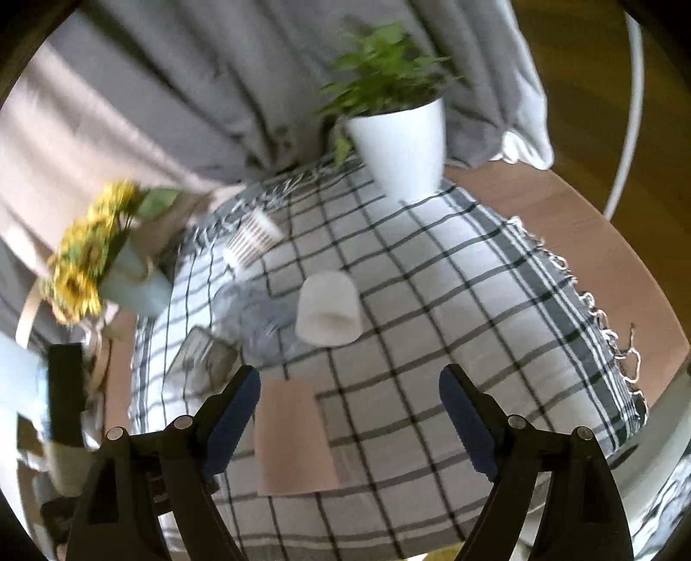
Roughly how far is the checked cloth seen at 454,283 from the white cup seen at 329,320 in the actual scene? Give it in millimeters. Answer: approx 150 mm
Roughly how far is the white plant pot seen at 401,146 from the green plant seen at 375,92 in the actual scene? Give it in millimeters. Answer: approx 88 mm
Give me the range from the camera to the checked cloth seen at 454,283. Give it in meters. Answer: Maybe 0.290 m.
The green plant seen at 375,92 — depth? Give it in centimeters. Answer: The depth is 27.6 cm.
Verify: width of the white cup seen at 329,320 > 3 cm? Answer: Yes
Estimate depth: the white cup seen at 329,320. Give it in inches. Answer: I'd say 10.2 in.
